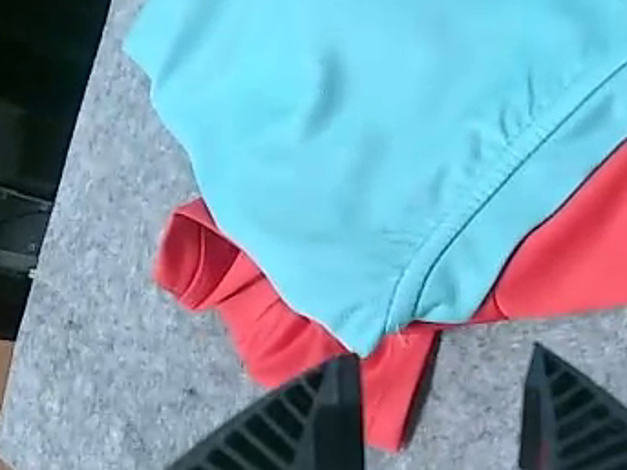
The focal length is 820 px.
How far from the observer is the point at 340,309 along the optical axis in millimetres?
261

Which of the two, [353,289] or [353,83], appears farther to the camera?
[353,83]

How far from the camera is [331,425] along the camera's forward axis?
4.72 inches

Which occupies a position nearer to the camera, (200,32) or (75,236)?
(200,32)

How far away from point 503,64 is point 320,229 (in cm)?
8.2

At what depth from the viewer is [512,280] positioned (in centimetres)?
25.4

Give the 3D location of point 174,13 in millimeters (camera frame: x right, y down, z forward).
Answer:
(-62, -100, 382)

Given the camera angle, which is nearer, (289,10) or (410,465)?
(410,465)

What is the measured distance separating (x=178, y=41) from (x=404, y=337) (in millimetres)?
177

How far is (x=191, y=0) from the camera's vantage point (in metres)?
0.377

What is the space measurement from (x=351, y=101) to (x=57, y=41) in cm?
86.3

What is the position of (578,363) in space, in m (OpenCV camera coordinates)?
(0.081, 0.039, 0.245)

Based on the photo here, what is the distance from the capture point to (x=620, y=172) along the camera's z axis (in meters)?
0.242

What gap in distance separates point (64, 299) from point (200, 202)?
0.506ft

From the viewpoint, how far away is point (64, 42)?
42.32 inches

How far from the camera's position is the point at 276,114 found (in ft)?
1.014

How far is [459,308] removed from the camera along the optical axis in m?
0.256
